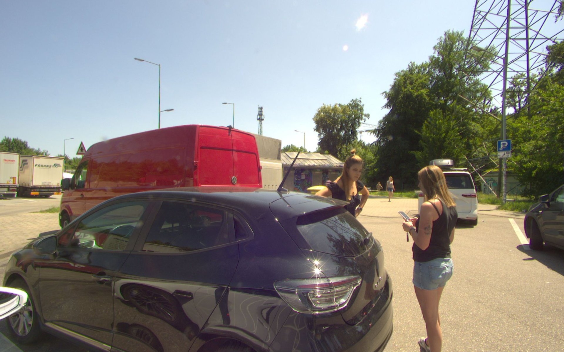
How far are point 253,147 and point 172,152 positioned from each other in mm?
1644

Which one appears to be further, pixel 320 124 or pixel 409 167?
pixel 320 124

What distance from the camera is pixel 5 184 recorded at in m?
24.8

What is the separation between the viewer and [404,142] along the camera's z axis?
49.0 metres

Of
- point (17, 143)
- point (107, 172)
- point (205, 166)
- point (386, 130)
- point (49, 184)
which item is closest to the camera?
point (205, 166)

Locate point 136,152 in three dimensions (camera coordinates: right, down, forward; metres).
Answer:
(-3.03, -0.57, 5.99)

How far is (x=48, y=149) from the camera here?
74.0 metres

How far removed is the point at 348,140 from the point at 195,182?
5953 cm

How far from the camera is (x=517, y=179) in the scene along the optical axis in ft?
93.6

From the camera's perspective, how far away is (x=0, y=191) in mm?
24606

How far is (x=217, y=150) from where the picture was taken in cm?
529

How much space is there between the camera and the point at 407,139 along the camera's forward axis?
52321 mm

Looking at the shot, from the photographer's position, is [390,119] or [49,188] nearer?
[49,188]

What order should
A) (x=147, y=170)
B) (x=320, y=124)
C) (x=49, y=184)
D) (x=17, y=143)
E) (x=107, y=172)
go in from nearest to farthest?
(x=147, y=170) < (x=107, y=172) < (x=49, y=184) < (x=320, y=124) < (x=17, y=143)

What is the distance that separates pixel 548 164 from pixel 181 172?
62.9ft

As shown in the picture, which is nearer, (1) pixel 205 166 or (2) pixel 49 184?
(1) pixel 205 166

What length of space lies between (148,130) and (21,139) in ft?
281

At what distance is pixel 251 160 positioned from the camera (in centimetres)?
605

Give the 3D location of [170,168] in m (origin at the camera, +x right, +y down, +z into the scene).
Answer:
(-2.03, -0.23, 5.24)

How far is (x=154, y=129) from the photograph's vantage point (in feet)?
18.6

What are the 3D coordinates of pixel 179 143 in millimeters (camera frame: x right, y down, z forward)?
(-1837, -654, 5164)

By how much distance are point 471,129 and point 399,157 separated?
39.1ft

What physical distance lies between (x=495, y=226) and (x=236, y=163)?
31.5ft
